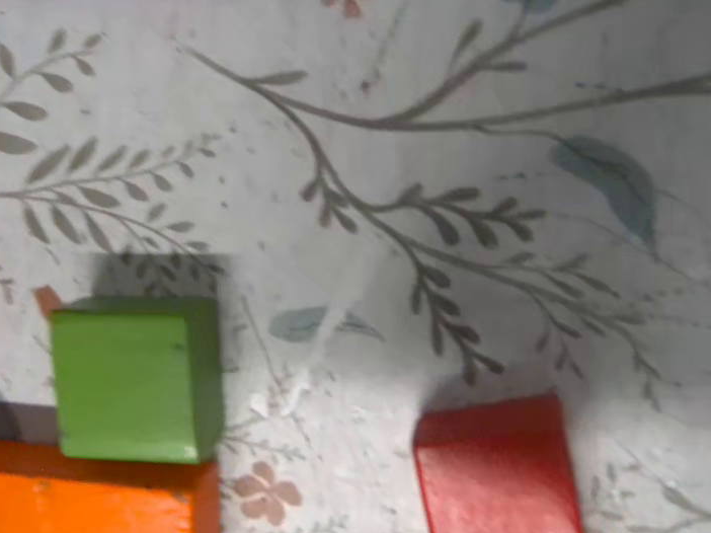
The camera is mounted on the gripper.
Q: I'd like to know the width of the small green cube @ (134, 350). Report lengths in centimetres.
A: 3.3 cm.
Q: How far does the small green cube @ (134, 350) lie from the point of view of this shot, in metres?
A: 0.136 m.
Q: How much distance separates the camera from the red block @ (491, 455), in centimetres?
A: 12.7 cm.
